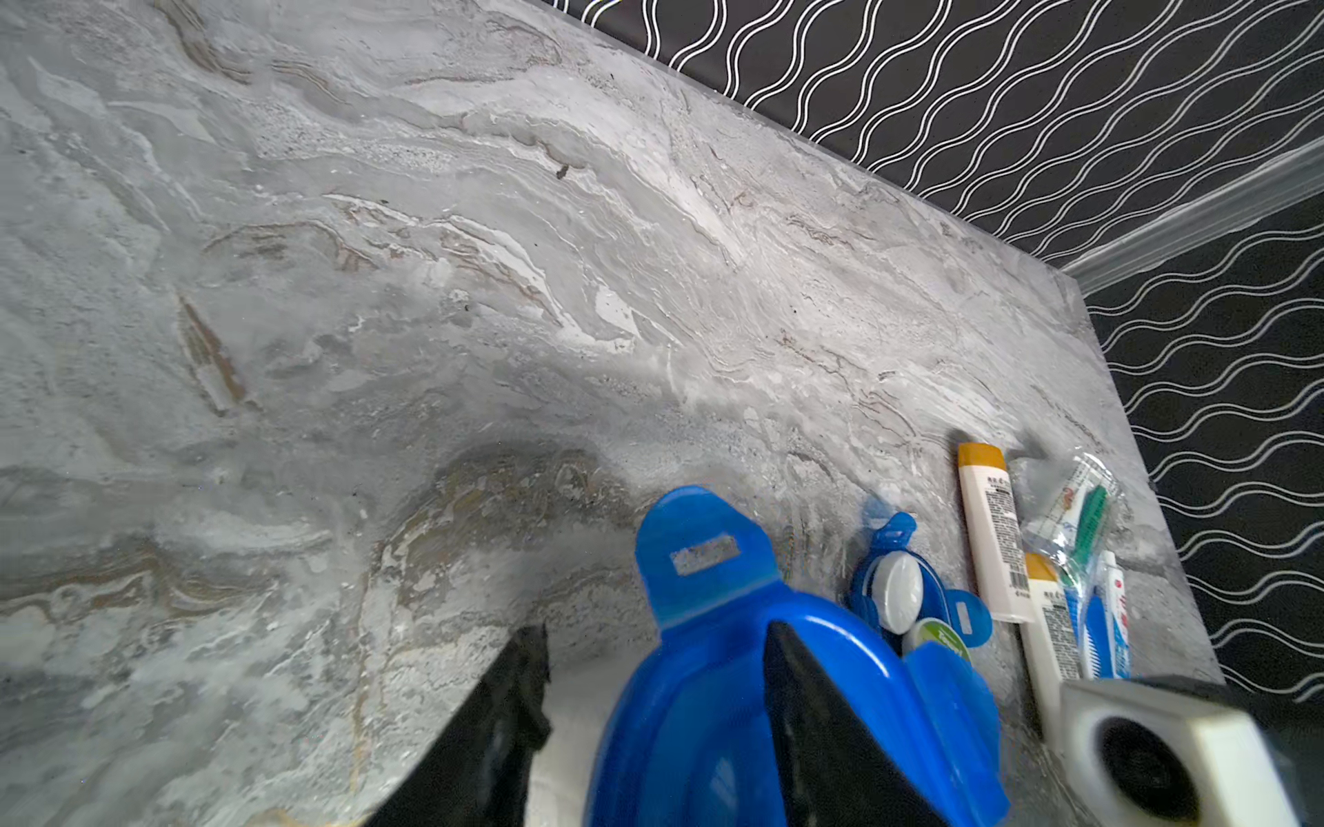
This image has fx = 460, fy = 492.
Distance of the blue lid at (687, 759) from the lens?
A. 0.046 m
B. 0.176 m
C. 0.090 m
C. 0.090 m
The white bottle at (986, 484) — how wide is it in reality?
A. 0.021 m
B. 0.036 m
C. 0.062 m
B. 0.036 m
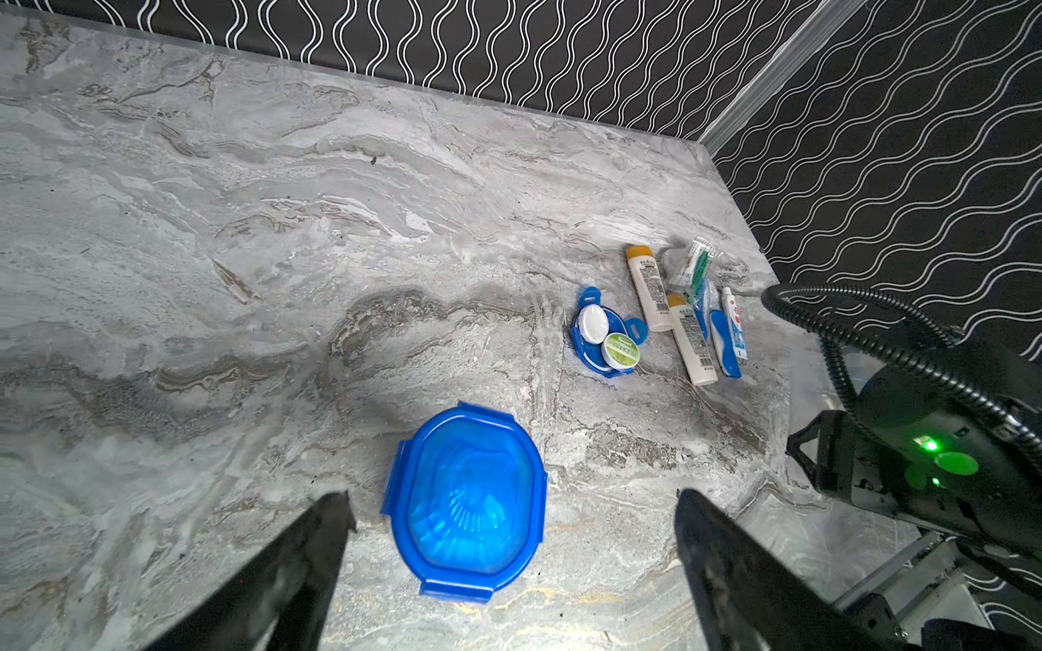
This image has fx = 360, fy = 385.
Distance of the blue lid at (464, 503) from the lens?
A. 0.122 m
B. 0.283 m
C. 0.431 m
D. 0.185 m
D. 0.185 m
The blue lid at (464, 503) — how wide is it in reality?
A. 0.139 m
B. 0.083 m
B. 0.083 m
